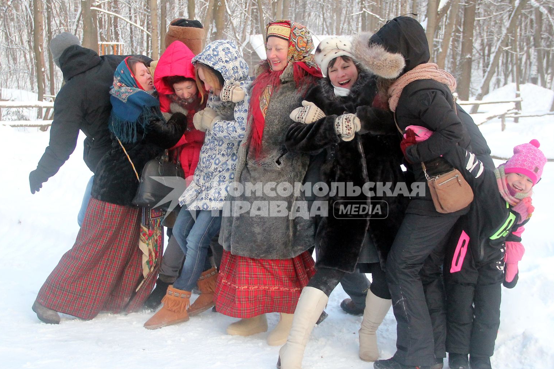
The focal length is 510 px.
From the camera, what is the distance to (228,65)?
3031 mm

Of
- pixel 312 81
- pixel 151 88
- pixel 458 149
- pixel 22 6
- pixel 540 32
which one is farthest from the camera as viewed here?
pixel 540 32

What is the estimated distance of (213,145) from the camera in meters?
3.15

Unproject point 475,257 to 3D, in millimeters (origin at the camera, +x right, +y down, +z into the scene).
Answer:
(1004, 370, 2528)

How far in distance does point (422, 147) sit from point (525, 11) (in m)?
25.9

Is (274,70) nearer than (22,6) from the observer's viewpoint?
Yes

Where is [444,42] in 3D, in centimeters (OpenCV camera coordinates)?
(331, -280, 1001)

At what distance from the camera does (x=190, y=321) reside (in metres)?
3.27

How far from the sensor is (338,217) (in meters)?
2.65

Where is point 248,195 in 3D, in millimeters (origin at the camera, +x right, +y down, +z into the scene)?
(-166, 61, 2900)

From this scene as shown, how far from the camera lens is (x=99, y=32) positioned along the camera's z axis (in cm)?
2088

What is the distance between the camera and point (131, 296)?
3.40m

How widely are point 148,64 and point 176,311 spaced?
5.43 ft

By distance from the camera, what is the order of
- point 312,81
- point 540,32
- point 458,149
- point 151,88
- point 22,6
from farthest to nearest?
point 540,32
point 22,6
point 151,88
point 312,81
point 458,149

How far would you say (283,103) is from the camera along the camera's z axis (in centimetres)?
281

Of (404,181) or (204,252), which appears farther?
(204,252)

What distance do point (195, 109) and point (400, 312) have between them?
1830mm

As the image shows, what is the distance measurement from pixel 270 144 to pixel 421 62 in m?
0.91

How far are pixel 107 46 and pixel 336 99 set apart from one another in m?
16.0

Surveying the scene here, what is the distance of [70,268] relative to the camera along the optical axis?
3.20 meters

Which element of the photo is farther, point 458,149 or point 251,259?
point 251,259

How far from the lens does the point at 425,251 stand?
2505 millimetres

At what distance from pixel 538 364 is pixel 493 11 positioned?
85.9 feet
